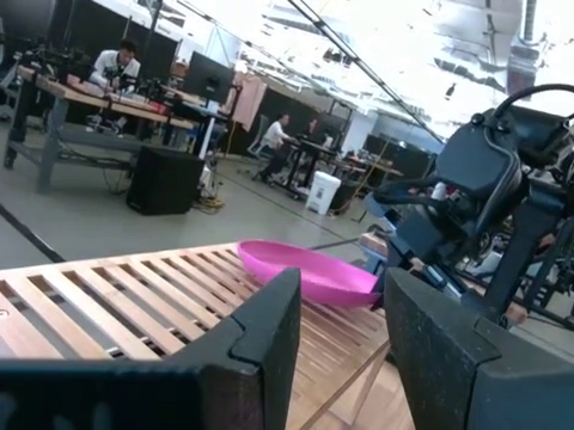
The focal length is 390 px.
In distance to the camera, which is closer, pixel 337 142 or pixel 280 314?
pixel 280 314

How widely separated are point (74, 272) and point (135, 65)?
12.995ft

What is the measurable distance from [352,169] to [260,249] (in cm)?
491.1

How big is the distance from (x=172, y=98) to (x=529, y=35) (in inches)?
131.48

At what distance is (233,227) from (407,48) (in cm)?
317.3

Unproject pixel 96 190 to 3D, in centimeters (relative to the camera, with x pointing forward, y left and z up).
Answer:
(377.9, 179.7, 23.1)

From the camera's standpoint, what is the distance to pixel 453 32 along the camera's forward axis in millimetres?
4367

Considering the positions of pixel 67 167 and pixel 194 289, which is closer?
pixel 194 289

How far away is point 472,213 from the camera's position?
37.8cm

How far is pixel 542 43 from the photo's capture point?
351.1cm

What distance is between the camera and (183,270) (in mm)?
438

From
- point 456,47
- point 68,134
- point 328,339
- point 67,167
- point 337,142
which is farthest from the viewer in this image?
point 337,142

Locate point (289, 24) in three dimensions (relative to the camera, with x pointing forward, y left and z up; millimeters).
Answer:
(5159, -45, 2537)

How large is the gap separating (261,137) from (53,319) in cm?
541.1

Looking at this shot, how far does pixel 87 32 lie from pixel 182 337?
15.802 ft

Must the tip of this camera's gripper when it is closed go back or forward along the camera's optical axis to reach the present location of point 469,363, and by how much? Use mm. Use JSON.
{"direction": "back", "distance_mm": 48}

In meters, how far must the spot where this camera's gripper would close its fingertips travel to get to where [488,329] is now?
0.045

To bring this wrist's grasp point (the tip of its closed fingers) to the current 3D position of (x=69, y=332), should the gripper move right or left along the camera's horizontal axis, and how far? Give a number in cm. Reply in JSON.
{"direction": "left", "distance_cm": 17.1}

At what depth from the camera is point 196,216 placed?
12.820 feet

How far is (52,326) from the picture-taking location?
28.3 cm

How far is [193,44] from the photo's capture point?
507.3 centimetres

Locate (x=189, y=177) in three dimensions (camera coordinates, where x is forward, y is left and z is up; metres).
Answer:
(3.637, 0.891, 0.346)

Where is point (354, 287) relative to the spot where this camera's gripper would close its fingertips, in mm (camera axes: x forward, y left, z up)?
(423, -76, -80)

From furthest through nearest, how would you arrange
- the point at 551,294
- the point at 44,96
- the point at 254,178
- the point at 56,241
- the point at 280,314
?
the point at 254,178
the point at 44,96
the point at 56,241
the point at 551,294
the point at 280,314

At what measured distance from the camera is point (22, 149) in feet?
11.688

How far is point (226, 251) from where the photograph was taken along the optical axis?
21.12 inches

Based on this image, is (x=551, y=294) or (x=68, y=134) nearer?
(x=551, y=294)
